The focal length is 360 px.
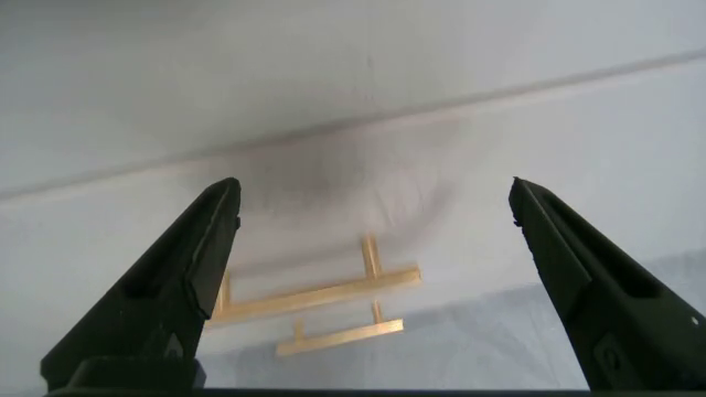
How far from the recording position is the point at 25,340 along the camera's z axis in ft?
0.93
